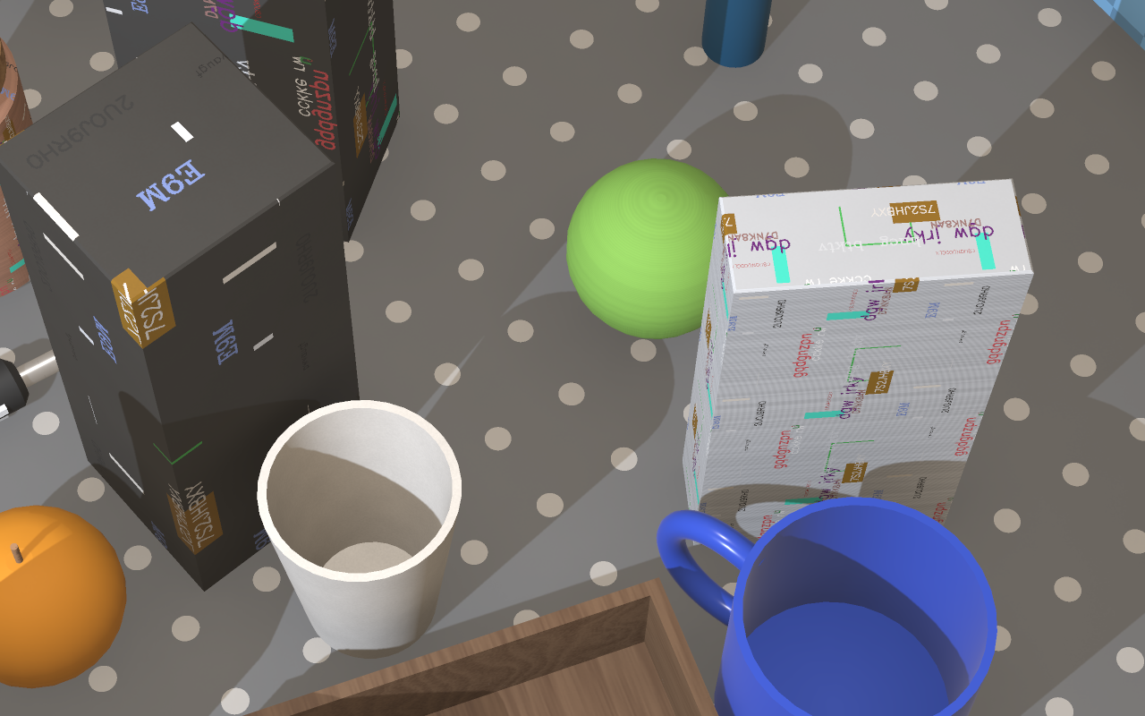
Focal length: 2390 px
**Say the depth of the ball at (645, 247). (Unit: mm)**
854 mm

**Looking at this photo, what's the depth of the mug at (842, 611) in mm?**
847 mm

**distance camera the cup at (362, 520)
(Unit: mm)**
844 mm

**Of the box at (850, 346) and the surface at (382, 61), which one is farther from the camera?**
the surface at (382, 61)

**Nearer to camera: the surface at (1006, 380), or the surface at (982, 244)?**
the surface at (982, 244)

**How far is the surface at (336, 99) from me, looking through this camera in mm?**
847 mm

